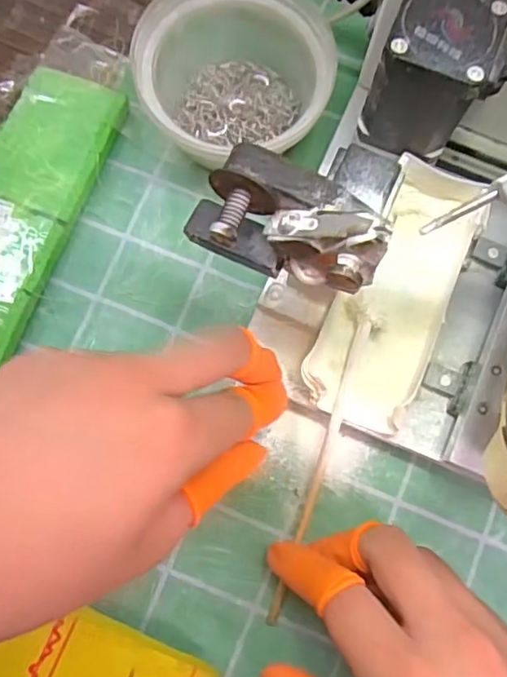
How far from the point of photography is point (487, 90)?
0.229 meters

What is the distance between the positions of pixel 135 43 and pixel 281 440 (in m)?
0.211

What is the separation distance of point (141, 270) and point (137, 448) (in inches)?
6.33

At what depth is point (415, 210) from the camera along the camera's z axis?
29.6 centimetres

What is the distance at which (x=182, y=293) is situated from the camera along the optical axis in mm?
314

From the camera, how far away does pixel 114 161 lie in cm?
32.5

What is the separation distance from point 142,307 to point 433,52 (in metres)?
0.182

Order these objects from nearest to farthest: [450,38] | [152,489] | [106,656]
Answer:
[152,489]
[450,38]
[106,656]

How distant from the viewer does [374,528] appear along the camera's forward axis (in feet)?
0.805

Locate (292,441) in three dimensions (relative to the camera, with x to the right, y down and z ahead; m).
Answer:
(0.020, 0.055, 0.299)

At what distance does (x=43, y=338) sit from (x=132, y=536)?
0.160m

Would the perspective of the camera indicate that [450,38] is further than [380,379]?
No

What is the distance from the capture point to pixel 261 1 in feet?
0.986

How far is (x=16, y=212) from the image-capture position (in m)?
0.309

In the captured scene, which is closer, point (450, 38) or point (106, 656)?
point (450, 38)

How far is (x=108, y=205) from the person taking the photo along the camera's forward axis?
0.322m

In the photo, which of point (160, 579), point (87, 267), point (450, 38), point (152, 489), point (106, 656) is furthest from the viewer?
point (87, 267)

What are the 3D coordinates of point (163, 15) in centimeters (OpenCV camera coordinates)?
(-4.5, -16.1, 29.3)

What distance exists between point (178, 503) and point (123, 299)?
143 millimetres

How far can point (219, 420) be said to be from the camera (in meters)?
0.200

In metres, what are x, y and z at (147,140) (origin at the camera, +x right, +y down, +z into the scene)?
(-0.061, -0.112, 0.330)

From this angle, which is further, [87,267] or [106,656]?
[87,267]

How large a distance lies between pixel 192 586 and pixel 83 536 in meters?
0.135
